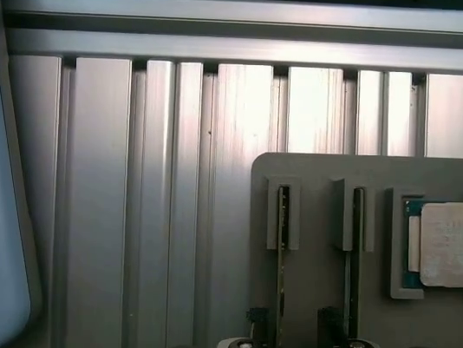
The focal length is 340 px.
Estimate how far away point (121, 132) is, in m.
0.190
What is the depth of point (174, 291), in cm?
18.9
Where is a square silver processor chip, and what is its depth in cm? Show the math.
Pixel: (459, 239)
Edge pixels: (455, 202), (455, 286)
Size in pixels = 286 − 202 = 84 px
Actual size ≈ 4.3 cm
Distance = focal length × actual size ÷ size in pixels = 340 × 4.3 ÷ 84 = 17.4 cm
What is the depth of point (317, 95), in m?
0.194
